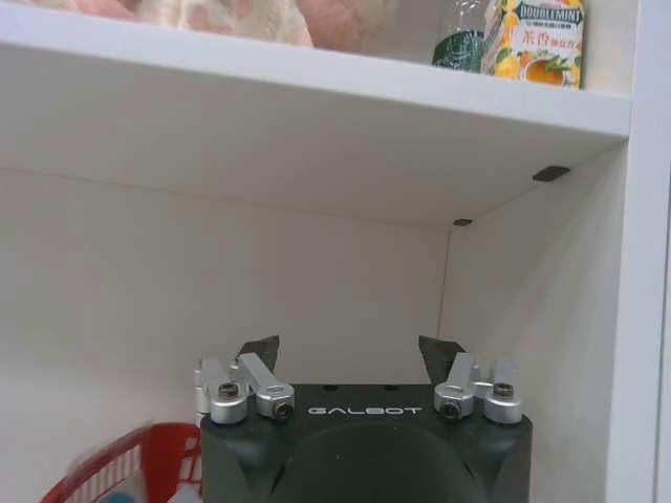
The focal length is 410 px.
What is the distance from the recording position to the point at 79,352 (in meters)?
0.383

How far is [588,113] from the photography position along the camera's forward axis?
16.7 centimetres

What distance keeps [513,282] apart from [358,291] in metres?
0.168

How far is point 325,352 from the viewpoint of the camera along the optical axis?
15.27 inches

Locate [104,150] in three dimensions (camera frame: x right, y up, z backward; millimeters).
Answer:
(-161, 75, -291)

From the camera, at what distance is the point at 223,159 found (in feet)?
0.901

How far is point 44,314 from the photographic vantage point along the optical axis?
1.265 feet

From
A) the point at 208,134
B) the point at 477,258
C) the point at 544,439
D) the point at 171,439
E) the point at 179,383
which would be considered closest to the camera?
the point at 544,439

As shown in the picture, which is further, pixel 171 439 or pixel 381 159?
pixel 171 439

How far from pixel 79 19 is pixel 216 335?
0.922ft

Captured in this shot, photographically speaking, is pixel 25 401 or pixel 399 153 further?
pixel 25 401

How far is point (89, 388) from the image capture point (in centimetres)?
37.9

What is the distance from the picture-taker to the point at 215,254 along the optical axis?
395 millimetres

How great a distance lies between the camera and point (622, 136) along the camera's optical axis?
16.7cm

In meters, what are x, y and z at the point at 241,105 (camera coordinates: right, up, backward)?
(-0.041, 0.070, -0.190)

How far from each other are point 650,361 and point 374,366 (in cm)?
25.4

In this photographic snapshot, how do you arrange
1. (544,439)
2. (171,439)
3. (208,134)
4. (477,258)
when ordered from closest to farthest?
(544,439), (208,134), (477,258), (171,439)

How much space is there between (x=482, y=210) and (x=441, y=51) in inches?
4.53

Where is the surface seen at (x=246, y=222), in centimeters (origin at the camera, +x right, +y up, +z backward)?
(-8.0, 3.1, -39.8)

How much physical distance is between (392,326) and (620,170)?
0.831 feet

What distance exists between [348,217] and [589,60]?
0.232 meters

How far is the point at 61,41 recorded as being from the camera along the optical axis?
0.540 feet

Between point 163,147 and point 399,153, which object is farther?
point 163,147
